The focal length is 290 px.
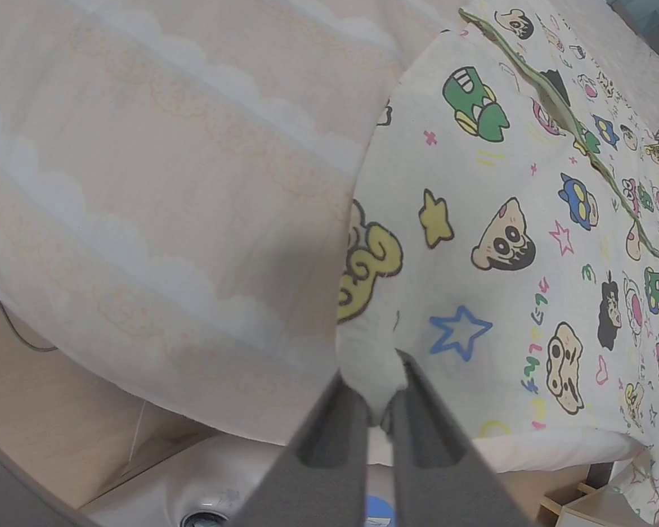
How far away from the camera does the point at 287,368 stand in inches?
4.31

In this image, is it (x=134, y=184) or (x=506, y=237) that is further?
(x=506, y=237)

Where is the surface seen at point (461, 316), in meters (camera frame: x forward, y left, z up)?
(0.118, -0.056, -0.024)

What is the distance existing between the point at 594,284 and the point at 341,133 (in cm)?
20.3

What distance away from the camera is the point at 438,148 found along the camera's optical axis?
12.3 cm

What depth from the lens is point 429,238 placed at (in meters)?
0.12

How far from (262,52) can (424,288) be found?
13.0cm

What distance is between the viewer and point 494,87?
0.457 feet

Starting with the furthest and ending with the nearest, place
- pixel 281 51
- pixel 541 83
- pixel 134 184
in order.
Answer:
1. pixel 541 83
2. pixel 281 51
3. pixel 134 184

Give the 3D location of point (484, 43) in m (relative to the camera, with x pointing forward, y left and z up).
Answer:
(0.157, -0.113, 0.162)

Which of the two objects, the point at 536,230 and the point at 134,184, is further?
the point at 536,230

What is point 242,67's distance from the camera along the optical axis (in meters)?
0.11

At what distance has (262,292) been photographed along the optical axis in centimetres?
10.8

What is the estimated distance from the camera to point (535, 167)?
14.4 centimetres

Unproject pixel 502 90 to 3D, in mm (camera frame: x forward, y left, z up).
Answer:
(142, -109, 107)

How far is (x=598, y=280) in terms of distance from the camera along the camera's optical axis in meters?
0.16

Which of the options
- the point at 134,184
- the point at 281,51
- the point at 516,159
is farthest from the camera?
the point at 516,159

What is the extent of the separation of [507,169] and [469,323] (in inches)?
3.44

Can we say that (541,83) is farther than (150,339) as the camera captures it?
Yes

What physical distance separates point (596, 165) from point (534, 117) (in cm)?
10.1

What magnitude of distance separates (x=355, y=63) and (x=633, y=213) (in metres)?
0.30

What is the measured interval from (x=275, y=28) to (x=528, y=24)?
26.1cm

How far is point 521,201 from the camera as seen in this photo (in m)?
0.14
